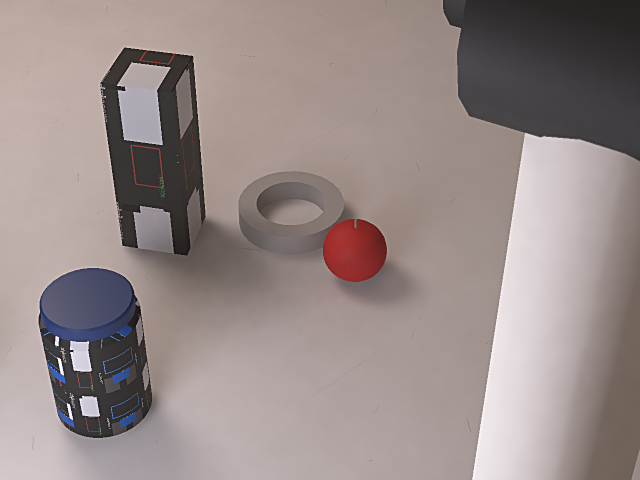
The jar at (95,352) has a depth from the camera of 0.984 m.
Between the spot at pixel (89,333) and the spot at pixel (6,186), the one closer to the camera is the spot at pixel (89,333).
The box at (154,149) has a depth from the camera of 1.167 m.
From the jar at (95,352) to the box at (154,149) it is 0.261 m.
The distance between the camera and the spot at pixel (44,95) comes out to 1.486 m.
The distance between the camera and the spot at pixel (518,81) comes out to 0.393 m.
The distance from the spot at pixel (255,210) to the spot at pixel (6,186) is 0.298 m.
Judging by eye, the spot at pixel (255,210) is 1.272 m from the camera.
